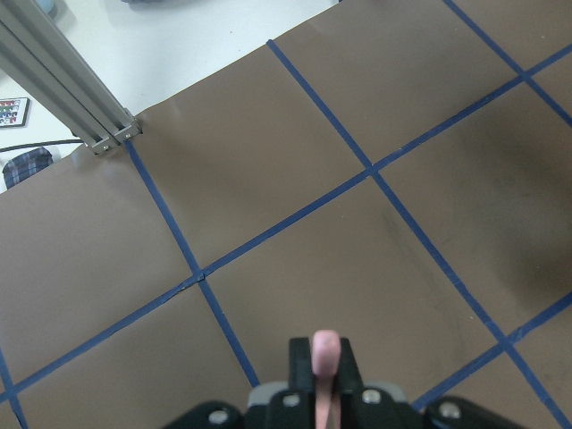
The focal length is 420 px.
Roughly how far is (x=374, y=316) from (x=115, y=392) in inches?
11.51

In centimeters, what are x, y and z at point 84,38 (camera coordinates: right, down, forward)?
(-34.7, -30.0, 70.7)

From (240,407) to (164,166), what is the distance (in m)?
0.299

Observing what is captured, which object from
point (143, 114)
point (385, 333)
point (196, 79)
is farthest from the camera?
point (196, 79)

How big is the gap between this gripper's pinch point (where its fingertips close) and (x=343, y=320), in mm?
300

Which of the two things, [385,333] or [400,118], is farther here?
[400,118]

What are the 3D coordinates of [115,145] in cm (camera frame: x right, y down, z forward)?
(-22.3, -9.0, 53.8)

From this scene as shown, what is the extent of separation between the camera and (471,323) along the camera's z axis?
43.8cm

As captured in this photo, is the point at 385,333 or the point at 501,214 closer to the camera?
the point at 385,333

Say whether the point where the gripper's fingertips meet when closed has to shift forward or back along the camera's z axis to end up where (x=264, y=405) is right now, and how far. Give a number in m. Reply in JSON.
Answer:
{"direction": "back", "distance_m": 0.041}

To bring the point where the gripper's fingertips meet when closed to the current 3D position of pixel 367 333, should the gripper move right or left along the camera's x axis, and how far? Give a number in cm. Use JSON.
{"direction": "right", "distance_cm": 7.4}

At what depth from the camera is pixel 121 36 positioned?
0.701 m

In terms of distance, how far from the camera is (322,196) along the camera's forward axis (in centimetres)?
49.8

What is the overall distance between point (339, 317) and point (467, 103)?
1.019ft

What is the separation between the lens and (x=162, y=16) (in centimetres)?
70.7

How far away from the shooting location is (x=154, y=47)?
68.7 centimetres

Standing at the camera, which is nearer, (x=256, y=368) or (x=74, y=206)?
(x=256, y=368)

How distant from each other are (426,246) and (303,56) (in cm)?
30.0

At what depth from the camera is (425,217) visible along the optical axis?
0.479 m

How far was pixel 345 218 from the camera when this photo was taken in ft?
1.597

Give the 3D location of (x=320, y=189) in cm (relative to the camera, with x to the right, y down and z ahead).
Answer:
(3.9, -3.0, 50.1)

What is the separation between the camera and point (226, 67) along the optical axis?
1.871ft

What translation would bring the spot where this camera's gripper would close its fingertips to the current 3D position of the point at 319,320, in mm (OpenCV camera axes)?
(23, 58, 293)

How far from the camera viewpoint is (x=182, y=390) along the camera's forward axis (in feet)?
1.456

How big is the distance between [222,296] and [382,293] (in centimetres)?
17.9

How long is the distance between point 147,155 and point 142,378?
270mm

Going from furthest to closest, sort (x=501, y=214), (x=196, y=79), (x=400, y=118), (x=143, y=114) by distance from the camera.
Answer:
(x=196, y=79), (x=143, y=114), (x=400, y=118), (x=501, y=214)
